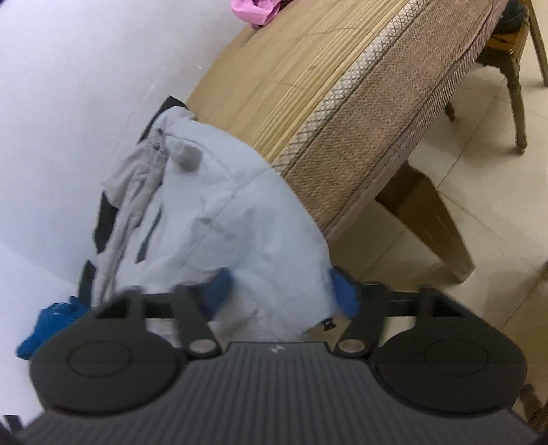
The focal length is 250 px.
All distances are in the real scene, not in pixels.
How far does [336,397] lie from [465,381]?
3.4cm

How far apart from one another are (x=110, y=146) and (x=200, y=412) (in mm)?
959

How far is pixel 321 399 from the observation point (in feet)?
0.150

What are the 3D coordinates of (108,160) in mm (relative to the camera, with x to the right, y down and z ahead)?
(-616, -278, 734)

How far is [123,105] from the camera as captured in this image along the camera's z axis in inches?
25.99

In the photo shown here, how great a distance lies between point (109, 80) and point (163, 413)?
958 mm

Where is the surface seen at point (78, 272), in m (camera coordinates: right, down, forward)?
(-0.930, 0.165, 0.896)

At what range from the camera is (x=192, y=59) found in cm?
66.3

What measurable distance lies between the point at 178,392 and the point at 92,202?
3.382ft

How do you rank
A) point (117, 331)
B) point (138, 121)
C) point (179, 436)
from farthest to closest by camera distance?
1. point (138, 121)
2. point (117, 331)
3. point (179, 436)

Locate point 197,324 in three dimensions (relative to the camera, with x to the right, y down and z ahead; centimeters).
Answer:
(-2.4, 2.5, 6.8)

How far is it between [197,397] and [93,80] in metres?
0.978

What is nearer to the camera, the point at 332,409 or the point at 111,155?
the point at 332,409

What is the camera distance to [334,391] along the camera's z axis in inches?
1.86

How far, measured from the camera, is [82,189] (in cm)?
73.9

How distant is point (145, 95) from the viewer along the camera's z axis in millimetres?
674

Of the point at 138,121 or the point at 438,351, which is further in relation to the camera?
the point at 138,121

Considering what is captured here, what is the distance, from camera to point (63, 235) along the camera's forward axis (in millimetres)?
786

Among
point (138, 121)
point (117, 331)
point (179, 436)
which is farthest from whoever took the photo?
point (138, 121)

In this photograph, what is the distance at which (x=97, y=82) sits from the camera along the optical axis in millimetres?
571

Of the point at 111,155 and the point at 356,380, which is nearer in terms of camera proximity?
the point at 356,380

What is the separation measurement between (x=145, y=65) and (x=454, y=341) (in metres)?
0.958

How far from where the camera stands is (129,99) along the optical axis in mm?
658
